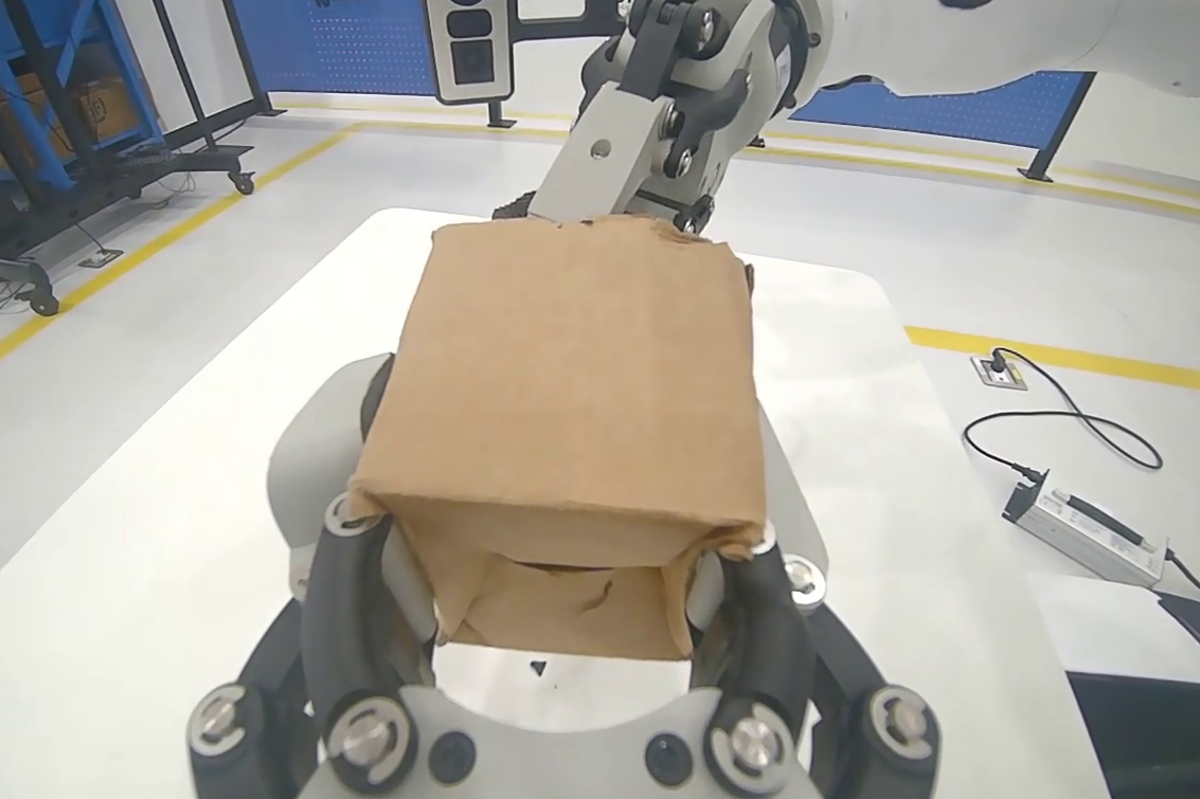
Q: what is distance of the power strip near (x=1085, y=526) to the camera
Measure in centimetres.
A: 93.6
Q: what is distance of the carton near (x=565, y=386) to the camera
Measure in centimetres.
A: 9.7
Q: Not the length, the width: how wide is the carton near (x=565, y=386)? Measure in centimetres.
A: 7.0
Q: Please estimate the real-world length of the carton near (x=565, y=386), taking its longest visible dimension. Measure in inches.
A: 4.0
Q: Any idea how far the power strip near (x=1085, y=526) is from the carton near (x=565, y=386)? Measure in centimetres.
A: 135.1
